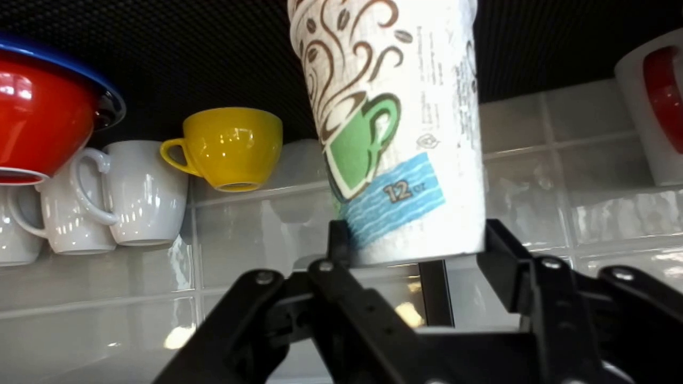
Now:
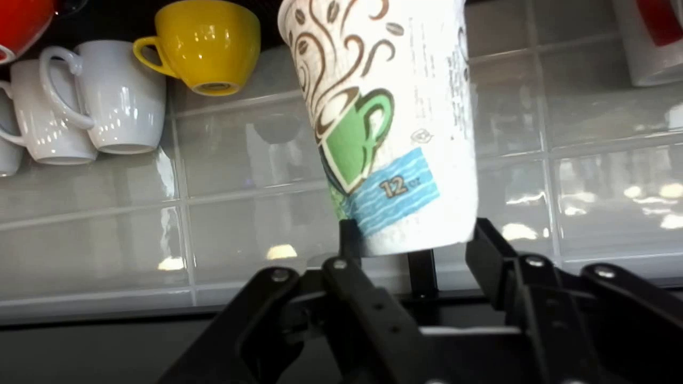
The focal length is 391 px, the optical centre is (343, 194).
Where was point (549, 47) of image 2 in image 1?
[566, 144]
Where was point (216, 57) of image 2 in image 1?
[239, 156]
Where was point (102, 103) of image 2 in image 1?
[125, 198]
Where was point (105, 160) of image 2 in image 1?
[123, 249]
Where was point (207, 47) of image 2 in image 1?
[231, 147]
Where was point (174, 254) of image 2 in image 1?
hidden
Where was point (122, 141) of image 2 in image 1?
[142, 235]
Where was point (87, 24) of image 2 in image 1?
[119, 128]
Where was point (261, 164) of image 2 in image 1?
[278, 255]
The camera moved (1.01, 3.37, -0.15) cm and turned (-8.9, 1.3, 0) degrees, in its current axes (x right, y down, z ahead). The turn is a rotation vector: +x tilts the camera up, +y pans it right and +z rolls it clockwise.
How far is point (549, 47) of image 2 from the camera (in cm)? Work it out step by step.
In image 1: (566, 144)
Lens distortion: small
Without the rotation = (566, 144) rotated by (8.9, -1.3, 0) degrees = (561, 82)
Shift in y = 82 − 47 = 35 px
Pixels from centre = 82 − 194 = -112 px
Depth = (focal length × move down − pixels from centre × move ahead) / shift = (391 × 3.37 − (-112) × (-0.15)) / 35 = (1317.67 − 16.8) / 35 = 1300.87 / 35 = 37.2 cm
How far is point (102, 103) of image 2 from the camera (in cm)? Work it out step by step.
In image 1: (125, 198)
Lens distortion: small
Without the rotation = (125, 198) rotated by (8.9, -1.3, 0) degrees = (111, 137)
Shift in y = 137 − 103 = 34 px
Pixels from centre = 137 − 194 = -57 px
Depth = (focal length × move down − pixels from centre × move ahead) / shift = (391 × 3.37 − (-57) × (-0.15)) / 34 = (1317.67 − 8.55) / 34 = 1309.12 / 34 = 38.5 cm
